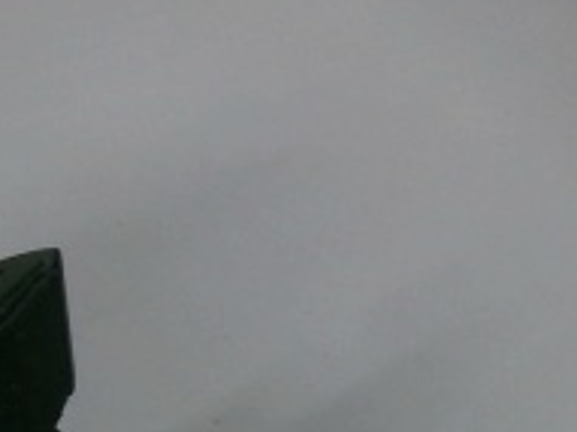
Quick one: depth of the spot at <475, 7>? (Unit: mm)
approximately 243 mm
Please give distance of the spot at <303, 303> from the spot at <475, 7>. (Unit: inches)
approximately 5.8 in
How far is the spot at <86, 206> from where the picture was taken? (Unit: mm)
approximately 168 mm
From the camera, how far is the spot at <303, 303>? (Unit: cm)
approximately 15.5 cm
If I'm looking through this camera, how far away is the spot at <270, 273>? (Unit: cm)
approximately 15.9 cm
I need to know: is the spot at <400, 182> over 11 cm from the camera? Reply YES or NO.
YES
